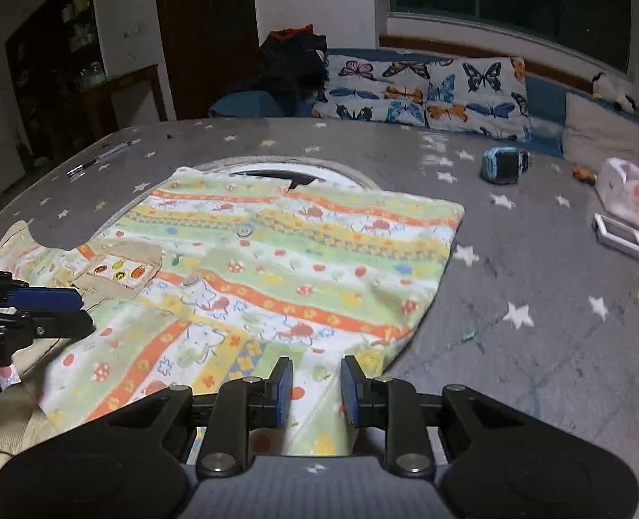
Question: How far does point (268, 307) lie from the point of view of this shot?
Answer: 22 cm

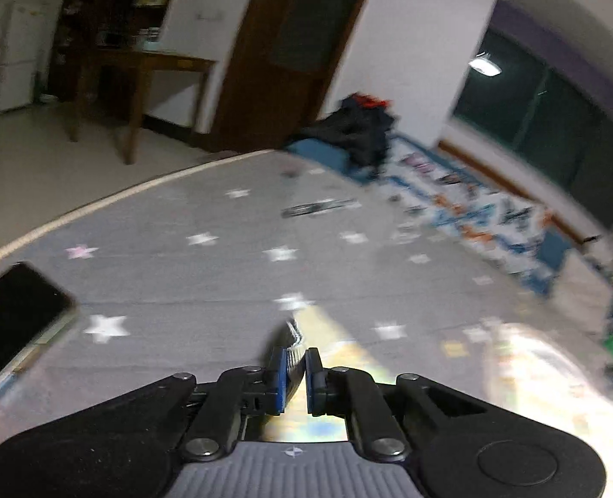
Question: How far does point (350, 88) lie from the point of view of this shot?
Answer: 198 cm

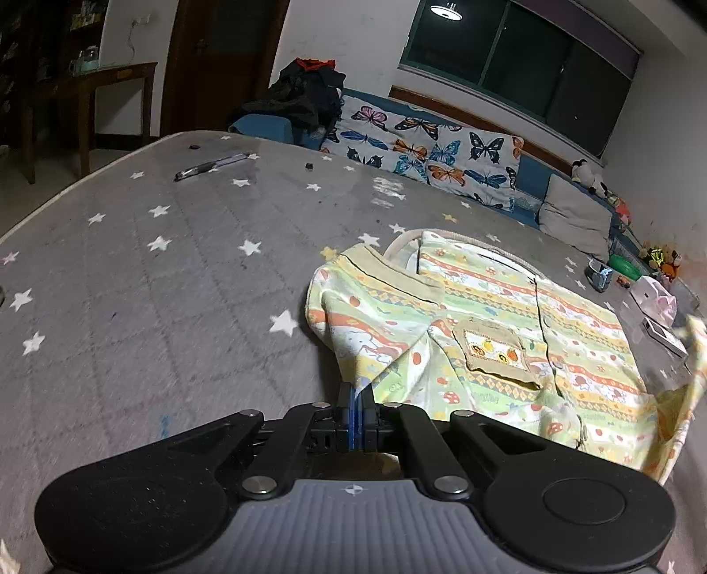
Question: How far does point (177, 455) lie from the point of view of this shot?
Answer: 6 cm

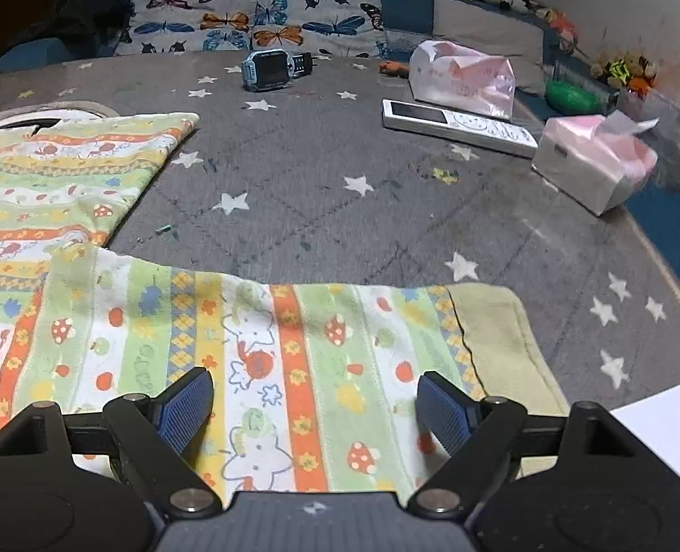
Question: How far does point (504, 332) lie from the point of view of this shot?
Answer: 20 cm

